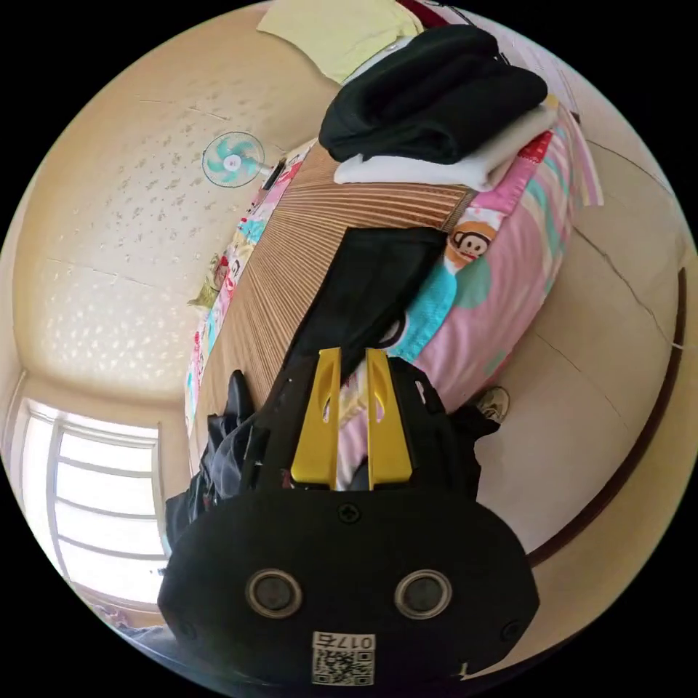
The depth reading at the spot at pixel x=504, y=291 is 16.9 cm.
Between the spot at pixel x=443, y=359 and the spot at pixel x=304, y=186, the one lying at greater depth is the spot at pixel x=304, y=186.
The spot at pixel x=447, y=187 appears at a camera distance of 20.6 cm.
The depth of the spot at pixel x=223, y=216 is 119.1 cm.
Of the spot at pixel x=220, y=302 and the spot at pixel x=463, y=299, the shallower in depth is the spot at pixel x=463, y=299.
